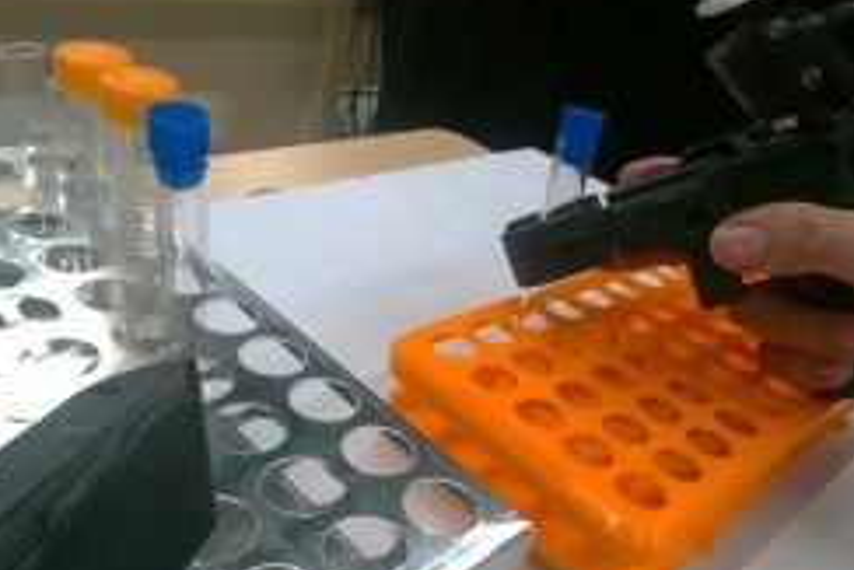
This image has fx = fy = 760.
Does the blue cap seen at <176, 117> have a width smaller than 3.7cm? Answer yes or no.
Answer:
yes
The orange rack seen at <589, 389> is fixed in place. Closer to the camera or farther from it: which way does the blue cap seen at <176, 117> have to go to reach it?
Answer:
farther
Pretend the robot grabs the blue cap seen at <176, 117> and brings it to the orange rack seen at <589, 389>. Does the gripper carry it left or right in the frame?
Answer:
right
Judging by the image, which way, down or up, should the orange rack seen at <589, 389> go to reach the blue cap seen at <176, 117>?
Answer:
up
